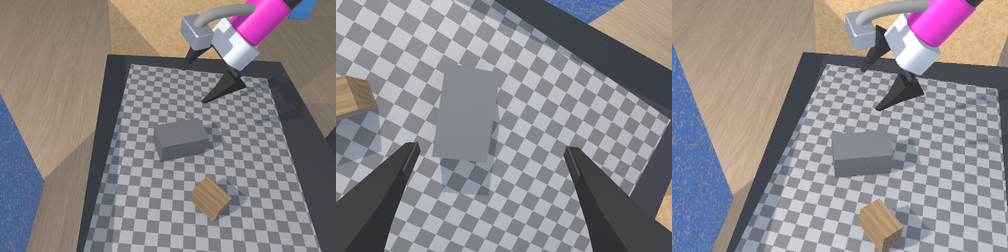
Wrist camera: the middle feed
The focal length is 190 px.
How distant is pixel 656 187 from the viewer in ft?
0.99

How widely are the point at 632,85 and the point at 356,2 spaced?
35.9 cm

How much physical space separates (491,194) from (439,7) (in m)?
0.24

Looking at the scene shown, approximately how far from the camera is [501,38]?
233 mm

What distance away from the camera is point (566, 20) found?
0.811 feet

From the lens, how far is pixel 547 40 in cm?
24.5

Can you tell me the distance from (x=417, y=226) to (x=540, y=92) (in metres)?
0.23

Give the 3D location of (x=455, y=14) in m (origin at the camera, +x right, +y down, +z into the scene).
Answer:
(-0.058, -0.133, 0.218)

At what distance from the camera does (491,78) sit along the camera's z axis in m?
0.19

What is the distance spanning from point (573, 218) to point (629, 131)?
14.5cm

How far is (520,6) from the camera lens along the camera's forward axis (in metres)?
0.23

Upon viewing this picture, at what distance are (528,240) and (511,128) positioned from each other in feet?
0.51

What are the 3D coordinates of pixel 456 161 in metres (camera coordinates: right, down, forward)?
(-0.059, 0.043, 0.239)

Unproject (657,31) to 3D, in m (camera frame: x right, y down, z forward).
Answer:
(0.853, -0.529, 1.092)

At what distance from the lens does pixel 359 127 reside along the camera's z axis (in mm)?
212

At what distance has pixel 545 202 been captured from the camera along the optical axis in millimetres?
269

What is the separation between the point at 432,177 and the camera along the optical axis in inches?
9.26
